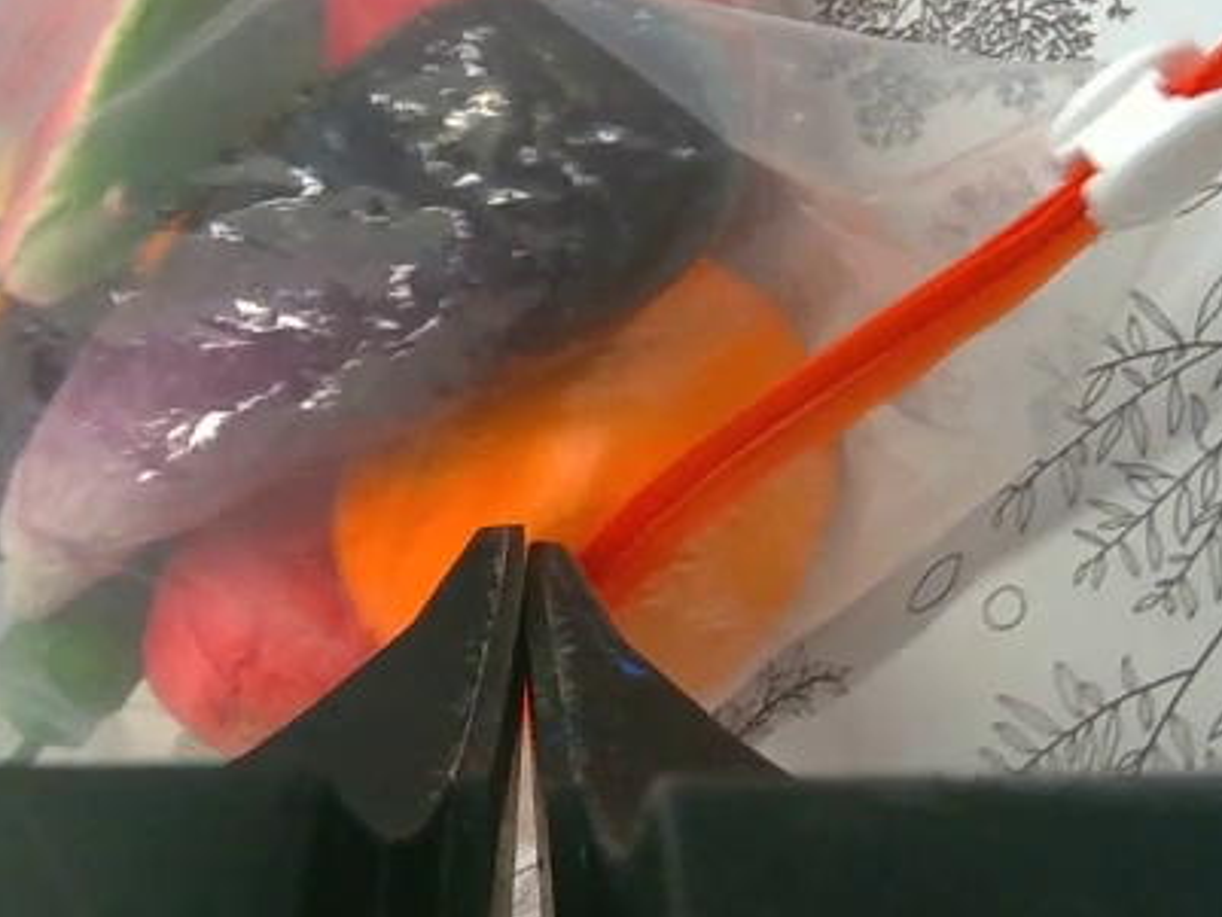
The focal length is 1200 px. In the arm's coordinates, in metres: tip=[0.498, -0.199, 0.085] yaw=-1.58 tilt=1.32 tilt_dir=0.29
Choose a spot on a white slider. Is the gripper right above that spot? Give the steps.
White slider: pixel (1153, 144)
Where the gripper would land: (798, 604)
Gap right in the image ≈ 0.077 m
Gap up in the image ≈ 0.029 m
Image right, in the arm's axes = (cos(yaw), sin(yaw)) = (cos(-1.58), sin(-1.58)) = (-0.009, -1.000)
Image up, in the arm's axes = (-sin(yaw), cos(yaw)) = (1.000, -0.009)
Move = gap right × image right + gap up × image up = 0.077 × (-0.009, -1.000) + 0.029 × (1.000, -0.009) = (0.028, -0.077) m
New position = tip + move = (0.498, -0.199) + (0.028, -0.077) = (0.526, -0.276) m
Length of the move = √(0.028² + (-0.077)²) = 0.082 m
Lined up (within 0.02 m)? 0.082 ≥ 0.02, so no
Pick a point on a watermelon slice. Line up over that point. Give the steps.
Watermelon slice: pixel (129, 56)
Where the gripper would land: (798, 604)
Gap right in the image ≈ -0.031 m
Gap up in the image ≈ 0.068 m
Image right, in the arm's axes = (cos(yaw), sin(yaw)) = (cos(-1.58), sin(-1.58)) = (-0.009, -1.000)
Image up, in the arm's axes = (-sin(yaw), cos(yaw)) = (1.000, -0.009)
Move = gap right × image right + gap up × image up = -0.031 × (-0.009, -1.000) + 0.068 × (1.000, -0.009) = (0.068, 0.030) m
New position = tip + move = (0.498, -0.199) + (0.068, 0.030) = (0.566, -0.169) m
Length of the move = √(0.068² + 0.030²) = 0.074 m
Already lined up (within 0.02 m)? 0.074 ≥ 0.02, so no
